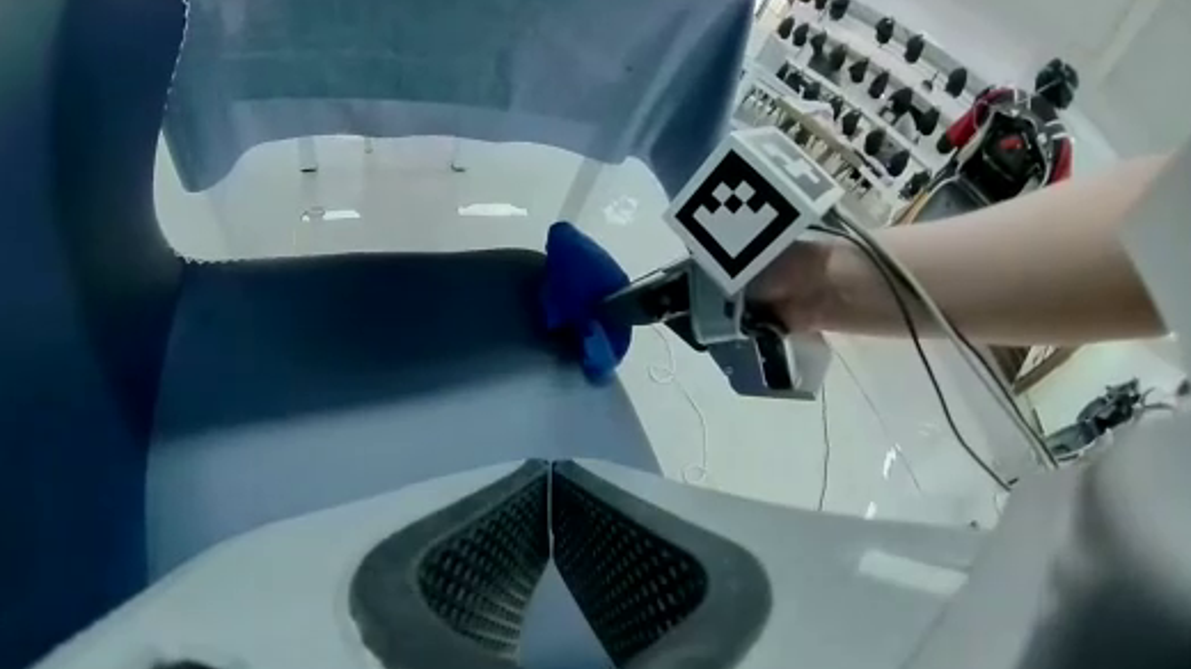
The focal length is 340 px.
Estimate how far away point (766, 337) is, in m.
0.20
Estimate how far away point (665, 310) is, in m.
0.24
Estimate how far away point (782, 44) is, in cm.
203.9
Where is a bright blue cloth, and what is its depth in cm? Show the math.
Location: (580, 278)
Edge pixels: (585, 234), (585, 374)
Apparent size = 374 - 234 = 140 px
Real size ≈ 12.9 cm
Depth = focal length × real size / apparent size = 340 × 12.9 / 140 = 31.3 cm
